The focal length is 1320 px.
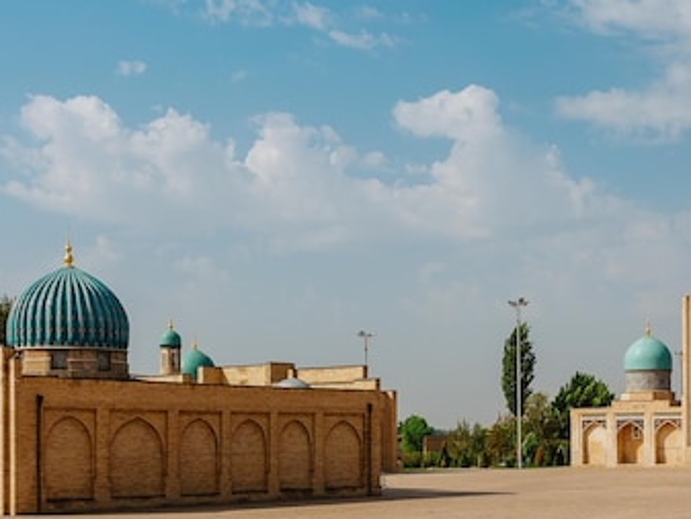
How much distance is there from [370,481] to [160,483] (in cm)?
789

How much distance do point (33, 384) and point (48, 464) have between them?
1727mm

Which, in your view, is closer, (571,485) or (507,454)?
(571,485)

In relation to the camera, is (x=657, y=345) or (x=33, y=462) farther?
(x=657, y=345)

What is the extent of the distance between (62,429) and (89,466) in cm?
107

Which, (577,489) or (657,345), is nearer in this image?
(577,489)

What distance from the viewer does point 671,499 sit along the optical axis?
3153 centimetres

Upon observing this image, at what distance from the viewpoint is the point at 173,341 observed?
193ft

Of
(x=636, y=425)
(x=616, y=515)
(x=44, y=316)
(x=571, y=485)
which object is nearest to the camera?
(x=616, y=515)

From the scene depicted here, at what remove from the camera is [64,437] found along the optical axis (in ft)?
93.1

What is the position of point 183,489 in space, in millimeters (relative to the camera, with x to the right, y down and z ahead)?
(-3814, 5415, 31149)

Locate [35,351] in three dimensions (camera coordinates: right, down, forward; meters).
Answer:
(-7.73, 2.31, 33.28)

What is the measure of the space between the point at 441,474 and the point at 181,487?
22853 millimetres

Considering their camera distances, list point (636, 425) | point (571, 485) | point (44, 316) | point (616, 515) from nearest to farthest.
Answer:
point (616, 515) → point (44, 316) → point (571, 485) → point (636, 425)

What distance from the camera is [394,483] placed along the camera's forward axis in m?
44.4

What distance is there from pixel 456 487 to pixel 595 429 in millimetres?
22316

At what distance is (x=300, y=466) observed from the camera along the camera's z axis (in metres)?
34.7

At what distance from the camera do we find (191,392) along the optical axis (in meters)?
31.5

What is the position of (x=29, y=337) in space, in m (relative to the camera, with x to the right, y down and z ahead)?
(-7.92, 1.96, 33.42)

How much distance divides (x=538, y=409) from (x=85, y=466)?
1642 inches

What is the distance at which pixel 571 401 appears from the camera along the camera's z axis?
225ft

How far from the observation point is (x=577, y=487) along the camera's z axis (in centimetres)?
3927

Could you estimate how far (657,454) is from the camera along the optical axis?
5766 cm
